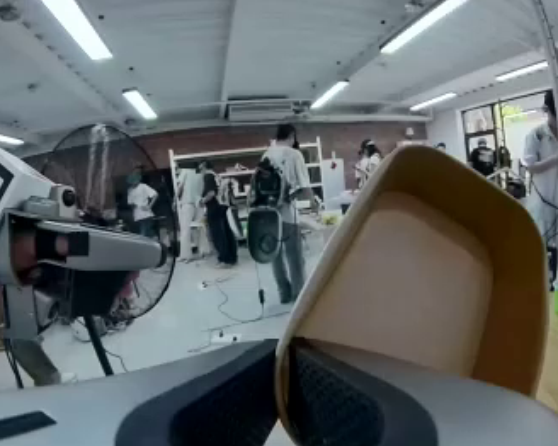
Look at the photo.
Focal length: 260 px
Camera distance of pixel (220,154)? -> Close to 4.71 m.
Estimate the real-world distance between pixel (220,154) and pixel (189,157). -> About 0.58 m, straight-line.
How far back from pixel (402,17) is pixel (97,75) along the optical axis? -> Close to 0.47 m.
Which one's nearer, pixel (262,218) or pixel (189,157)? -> That would be pixel (262,218).
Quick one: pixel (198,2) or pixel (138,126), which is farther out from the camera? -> Pixel (138,126).
